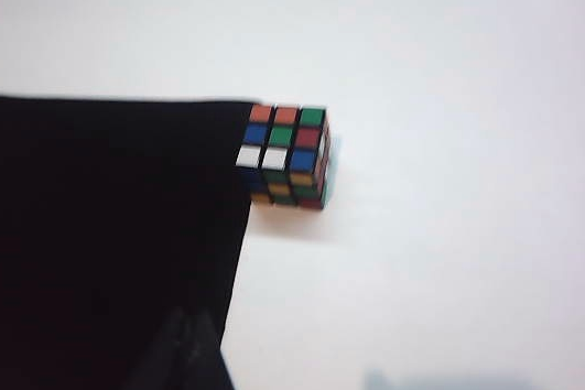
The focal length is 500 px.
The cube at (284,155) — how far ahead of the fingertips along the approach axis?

roughly 225 mm

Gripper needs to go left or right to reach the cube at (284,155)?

right

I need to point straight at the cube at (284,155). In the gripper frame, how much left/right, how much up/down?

right by 36 mm and down by 109 mm

